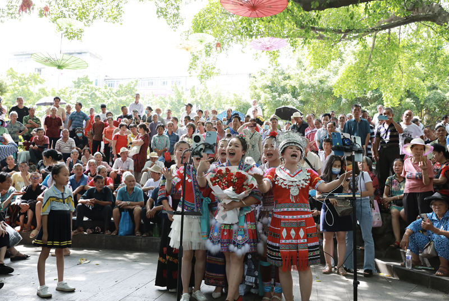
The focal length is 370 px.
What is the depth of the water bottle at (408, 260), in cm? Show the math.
Edge pixels: (407, 248), (408, 269)
Real size ≈ 29.2 cm
Size in pixels = √((408 − 407)² + (269 − 248)²) = 21 px
Depth = focal length × real size ÷ size in pixels = 370 × 29.2 ÷ 21 = 514.5 cm
